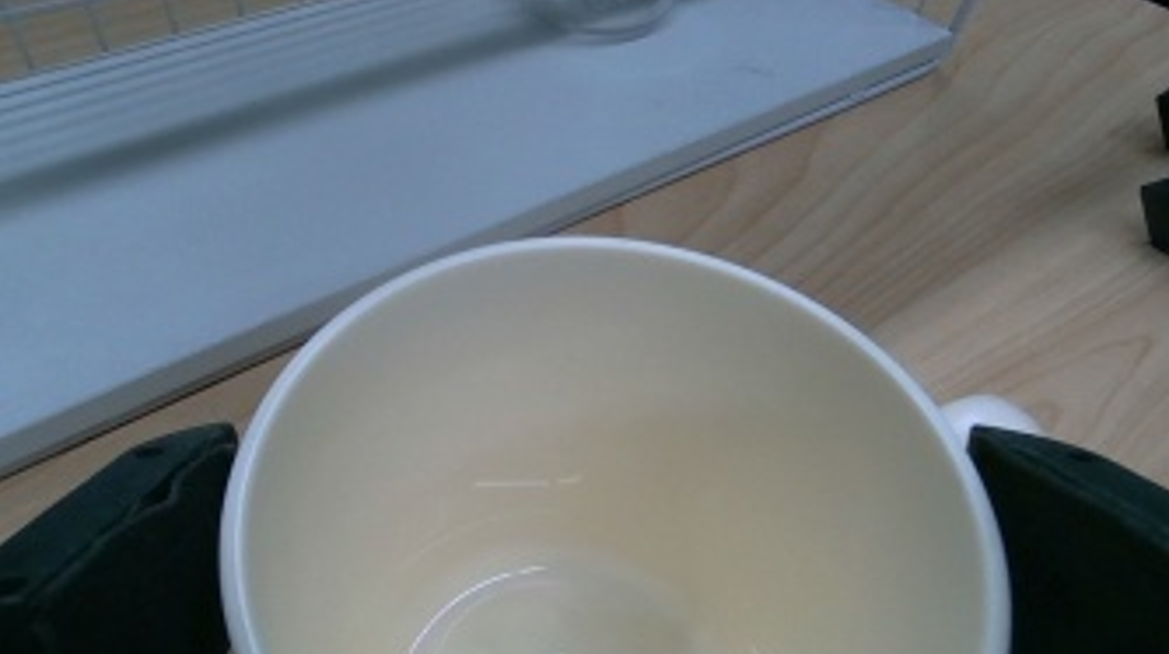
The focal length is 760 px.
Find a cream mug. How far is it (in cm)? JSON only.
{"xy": [617, 550], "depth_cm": 13.2}
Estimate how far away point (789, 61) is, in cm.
28.7
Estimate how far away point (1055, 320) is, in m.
0.232
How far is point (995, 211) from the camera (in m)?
0.264
